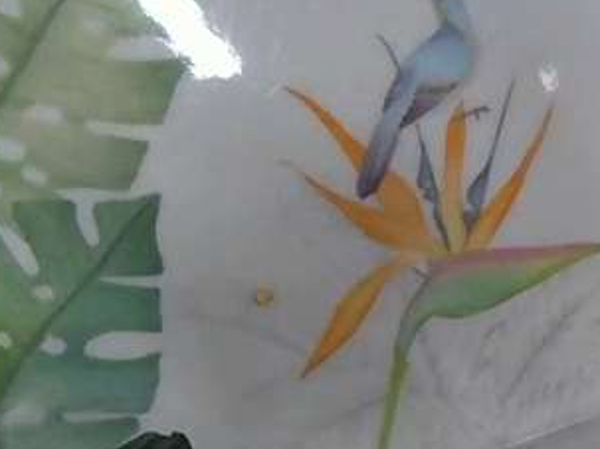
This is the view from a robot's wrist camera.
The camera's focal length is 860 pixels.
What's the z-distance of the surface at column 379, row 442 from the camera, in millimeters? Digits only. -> 183
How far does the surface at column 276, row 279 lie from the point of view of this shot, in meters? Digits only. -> 0.18
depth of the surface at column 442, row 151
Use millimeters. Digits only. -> 177
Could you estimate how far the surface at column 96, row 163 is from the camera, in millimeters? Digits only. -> 172
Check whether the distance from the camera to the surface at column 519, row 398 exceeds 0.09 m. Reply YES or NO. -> YES
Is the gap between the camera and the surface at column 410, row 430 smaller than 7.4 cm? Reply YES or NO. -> NO
